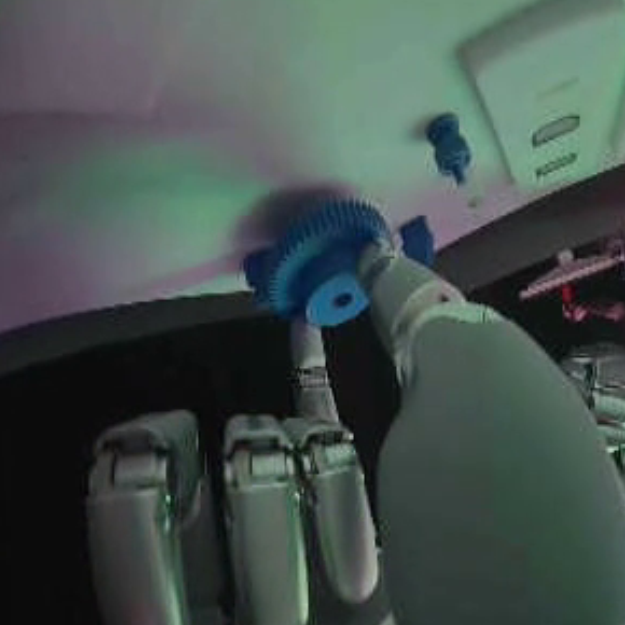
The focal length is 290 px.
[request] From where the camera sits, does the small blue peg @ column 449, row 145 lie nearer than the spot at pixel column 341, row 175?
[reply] Yes.
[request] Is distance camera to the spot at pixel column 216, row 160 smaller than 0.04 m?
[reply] No.
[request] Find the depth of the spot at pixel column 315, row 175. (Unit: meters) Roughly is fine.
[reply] 0.12 m.
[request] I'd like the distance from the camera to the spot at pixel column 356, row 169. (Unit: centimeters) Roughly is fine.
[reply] 12 cm.
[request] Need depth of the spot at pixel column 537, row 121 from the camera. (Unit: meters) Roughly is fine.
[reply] 0.09 m.
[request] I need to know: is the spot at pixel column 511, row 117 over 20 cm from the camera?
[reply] No.
